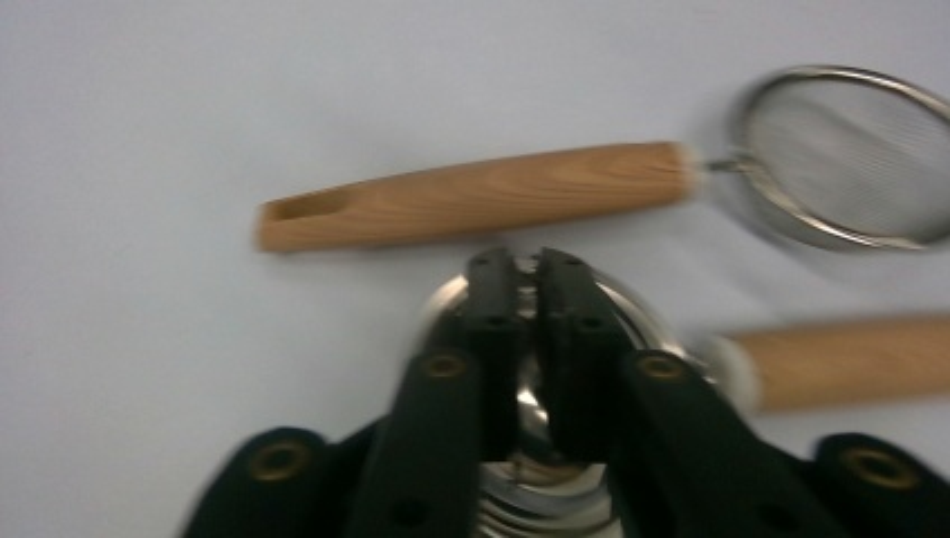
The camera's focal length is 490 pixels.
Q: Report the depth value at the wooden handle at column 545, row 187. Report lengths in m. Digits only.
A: 0.130
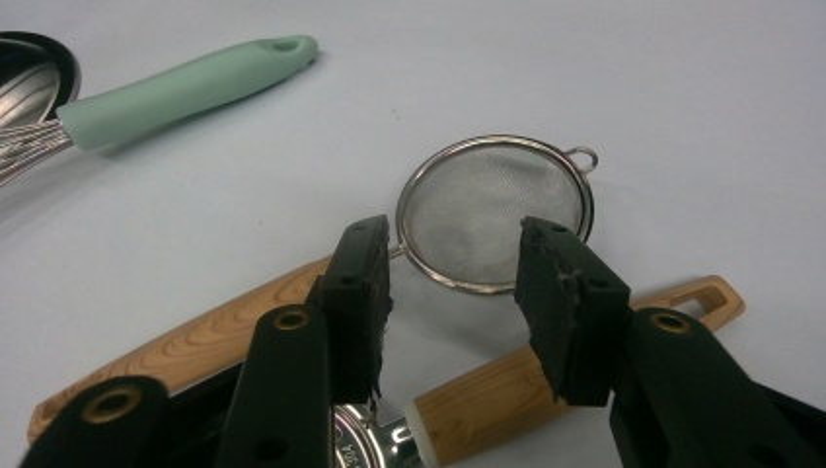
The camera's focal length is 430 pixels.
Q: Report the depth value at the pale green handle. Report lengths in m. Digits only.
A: 0.200
